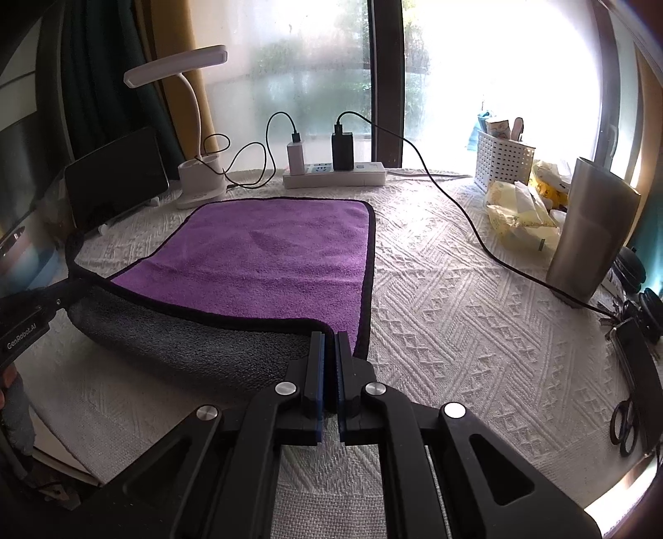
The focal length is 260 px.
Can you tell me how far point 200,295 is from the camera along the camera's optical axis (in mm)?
239

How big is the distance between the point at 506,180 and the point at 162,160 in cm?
74.2

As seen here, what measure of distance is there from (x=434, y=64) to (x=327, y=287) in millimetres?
594

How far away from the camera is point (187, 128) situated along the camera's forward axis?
0.45m

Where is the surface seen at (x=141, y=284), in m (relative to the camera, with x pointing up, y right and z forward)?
(-0.015, -0.225, 0.250)

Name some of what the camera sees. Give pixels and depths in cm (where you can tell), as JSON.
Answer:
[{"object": "white basket", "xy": [504, 162], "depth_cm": 35.0}, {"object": "steel tumbler", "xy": [593, 236]}]

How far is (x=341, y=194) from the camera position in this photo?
417mm

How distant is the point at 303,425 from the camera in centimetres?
6.6

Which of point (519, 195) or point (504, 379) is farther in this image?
point (519, 195)

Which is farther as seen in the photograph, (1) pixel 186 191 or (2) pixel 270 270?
(1) pixel 186 191

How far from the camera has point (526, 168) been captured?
0.34 m

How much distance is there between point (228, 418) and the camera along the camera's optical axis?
66 millimetres

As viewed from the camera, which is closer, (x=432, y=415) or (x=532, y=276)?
(x=432, y=415)

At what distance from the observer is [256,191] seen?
17.82 inches

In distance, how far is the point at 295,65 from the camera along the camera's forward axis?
1.554 ft

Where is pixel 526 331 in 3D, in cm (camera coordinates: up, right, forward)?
(-5.5, 18.4, 18.0)

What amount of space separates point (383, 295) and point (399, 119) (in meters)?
0.48

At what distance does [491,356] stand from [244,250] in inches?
11.10
